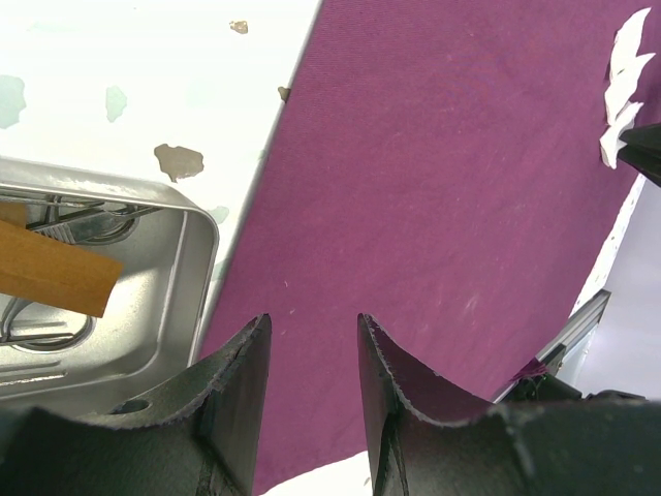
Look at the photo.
the surface at (251, 222) vs the flat brown strip at pixel (52, 269) nearer camera = flat brown strip at pixel (52, 269)
the surface at (506, 131) camera distance (cm) = 29.9
the surface at (516, 302) camera distance (cm) = 45.5
camera depth of the surface at (398, 296) (cm) = 28.6
the surface at (440, 62) range from camera (cm) = 22.4
nearest to cam (the surface at (332, 123)|the surface at (593, 186)) = surface at (332, 123)
straight-line distance the surface at (516, 302) to the flat brown strip at pixel (52, 269) (cm) = 44.3
